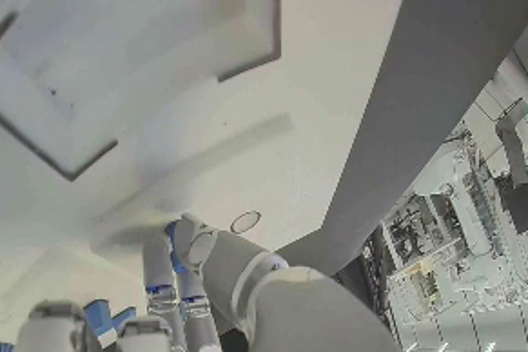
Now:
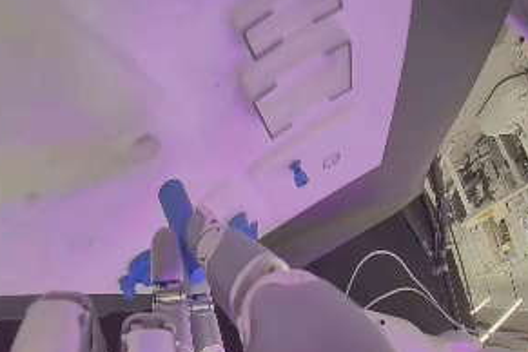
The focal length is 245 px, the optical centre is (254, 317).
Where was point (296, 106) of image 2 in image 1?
[119, 92]
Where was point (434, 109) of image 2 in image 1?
[401, 160]
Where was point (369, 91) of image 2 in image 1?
[319, 103]
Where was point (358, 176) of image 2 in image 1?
[289, 243]
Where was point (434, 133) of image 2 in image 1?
[392, 191]
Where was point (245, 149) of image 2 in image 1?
[60, 205]
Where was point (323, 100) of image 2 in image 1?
[203, 81]
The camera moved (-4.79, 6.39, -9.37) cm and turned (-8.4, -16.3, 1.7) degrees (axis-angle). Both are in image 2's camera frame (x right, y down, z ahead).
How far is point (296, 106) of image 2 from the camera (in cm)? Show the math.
Match in image 1: (119, 92)
Lens distortion: too large to triangulate
Depth ≈ 13.7 cm
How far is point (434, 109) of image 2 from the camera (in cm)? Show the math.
Match in image 1: (401, 160)
Lens distortion: too large to triangulate
Depth ≈ 21.7 cm
